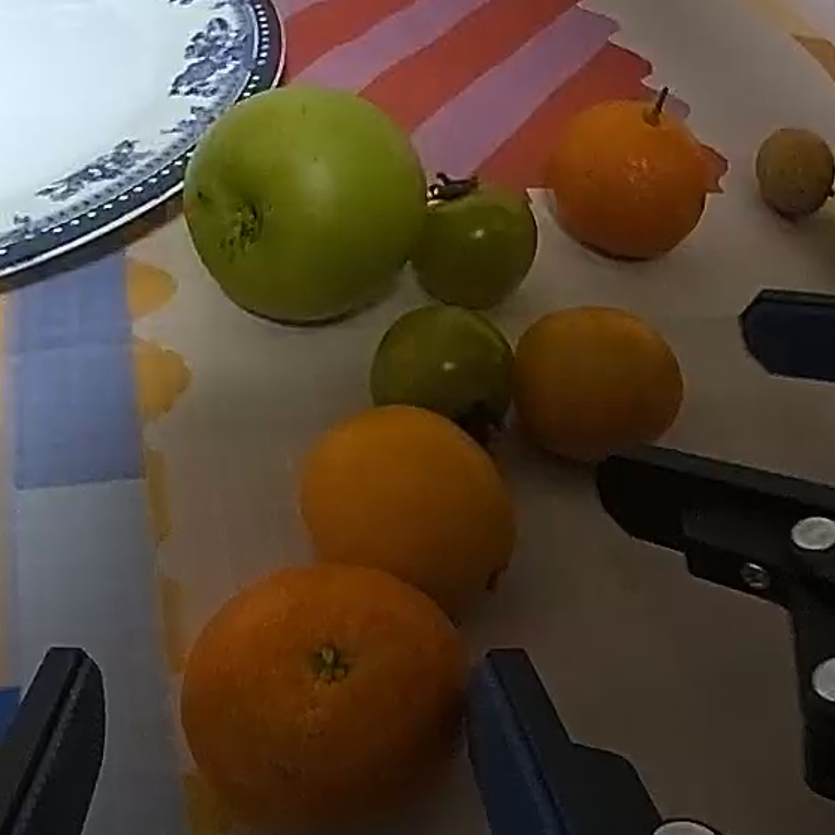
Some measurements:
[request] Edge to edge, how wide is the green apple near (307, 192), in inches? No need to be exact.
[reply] 2 inches
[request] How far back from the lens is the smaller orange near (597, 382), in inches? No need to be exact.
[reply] 7 inches
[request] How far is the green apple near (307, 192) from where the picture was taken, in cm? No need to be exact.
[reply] 17 centimeters
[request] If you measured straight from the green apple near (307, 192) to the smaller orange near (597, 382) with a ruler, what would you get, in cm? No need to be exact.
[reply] 7 centimeters
